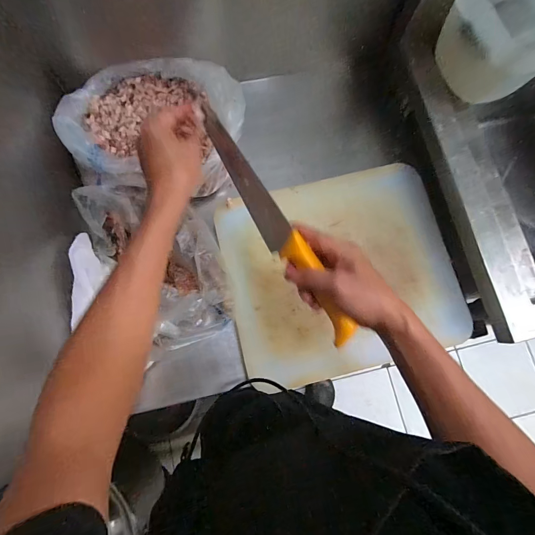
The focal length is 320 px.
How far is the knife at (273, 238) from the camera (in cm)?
39.3
